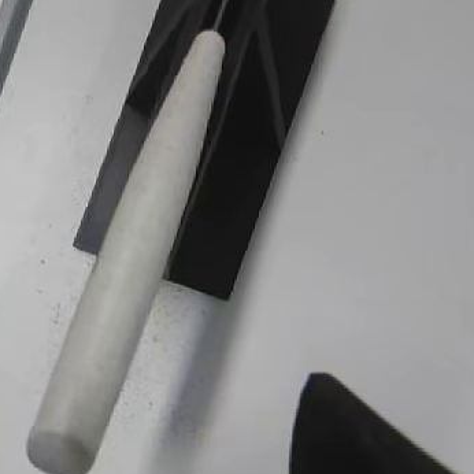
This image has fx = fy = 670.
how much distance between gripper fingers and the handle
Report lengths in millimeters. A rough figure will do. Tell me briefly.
I estimate 54 mm.
